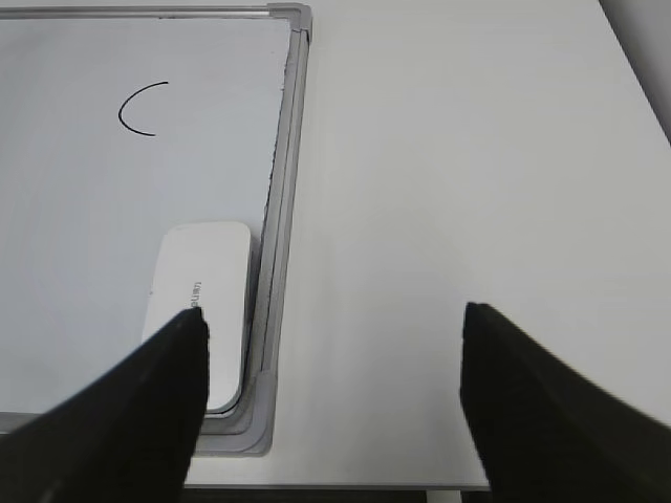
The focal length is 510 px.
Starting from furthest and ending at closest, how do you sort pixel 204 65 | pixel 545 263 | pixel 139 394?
pixel 204 65
pixel 545 263
pixel 139 394

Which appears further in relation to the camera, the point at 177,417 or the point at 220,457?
the point at 220,457

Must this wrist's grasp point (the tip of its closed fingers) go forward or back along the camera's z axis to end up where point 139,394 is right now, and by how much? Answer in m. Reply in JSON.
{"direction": "back", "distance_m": 0.039}

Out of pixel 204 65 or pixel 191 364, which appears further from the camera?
pixel 204 65

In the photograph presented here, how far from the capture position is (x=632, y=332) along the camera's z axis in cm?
34.2

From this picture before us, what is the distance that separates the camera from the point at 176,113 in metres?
0.47

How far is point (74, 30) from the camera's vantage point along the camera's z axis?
0.55 meters

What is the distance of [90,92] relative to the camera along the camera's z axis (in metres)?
0.49

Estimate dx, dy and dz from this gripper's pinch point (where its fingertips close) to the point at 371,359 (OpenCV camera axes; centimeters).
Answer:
(2.3, 5.8, 21.4)

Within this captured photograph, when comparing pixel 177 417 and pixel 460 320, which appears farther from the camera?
pixel 460 320

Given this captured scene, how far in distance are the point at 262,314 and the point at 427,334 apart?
4.37 inches

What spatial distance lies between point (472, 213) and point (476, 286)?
0.219 feet

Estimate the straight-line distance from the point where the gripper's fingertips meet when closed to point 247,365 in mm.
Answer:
212

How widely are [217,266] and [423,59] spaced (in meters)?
0.31

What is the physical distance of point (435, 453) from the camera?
0.988ft

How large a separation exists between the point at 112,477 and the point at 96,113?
1.539 ft

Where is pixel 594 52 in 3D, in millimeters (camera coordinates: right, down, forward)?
(258, -181, 521)

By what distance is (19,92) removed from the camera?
496 mm

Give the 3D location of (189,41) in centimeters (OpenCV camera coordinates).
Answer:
(-15.5, -19.9, 54.0)

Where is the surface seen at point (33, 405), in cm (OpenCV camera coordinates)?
(-18.7, 10.6, 31.8)

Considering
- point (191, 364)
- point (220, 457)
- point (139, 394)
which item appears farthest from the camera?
point (220, 457)

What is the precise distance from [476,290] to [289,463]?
0.17 metres

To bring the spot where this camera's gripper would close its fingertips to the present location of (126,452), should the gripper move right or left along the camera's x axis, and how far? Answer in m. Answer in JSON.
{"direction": "left", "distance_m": 0.030}

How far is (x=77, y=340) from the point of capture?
344 mm

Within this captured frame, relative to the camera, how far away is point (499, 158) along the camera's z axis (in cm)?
43.8

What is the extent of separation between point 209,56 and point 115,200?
0.19 m

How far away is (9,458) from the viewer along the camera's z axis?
0.07m
